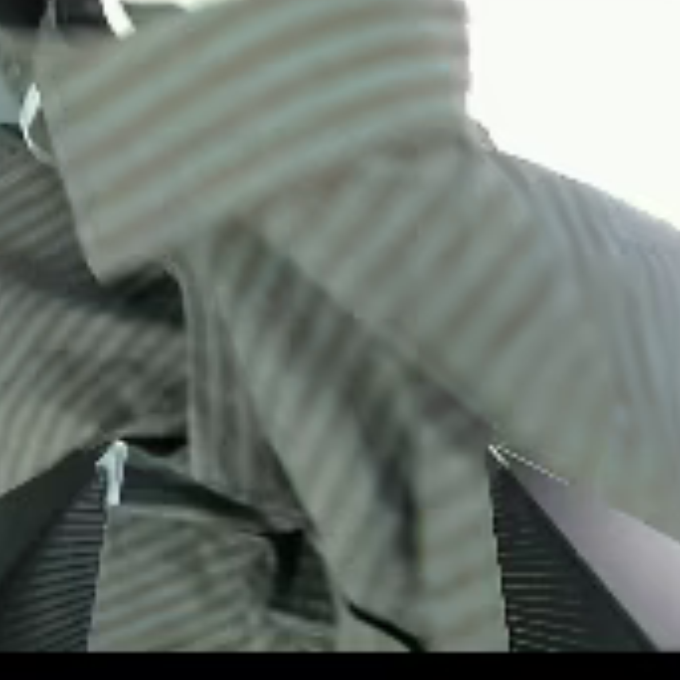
> Find the depth of the surface at [510, 81].
50.7 cm.
> How far back from the lens is the surface at [606, 105]?
49.5 cm.
> The surface at [65, 343] to the surface at [81, 367], how far?
1.7 cm.
> Estimate the distance that separates the surface at [85, 363] and the surface at [514, 109].
26.6 cm.
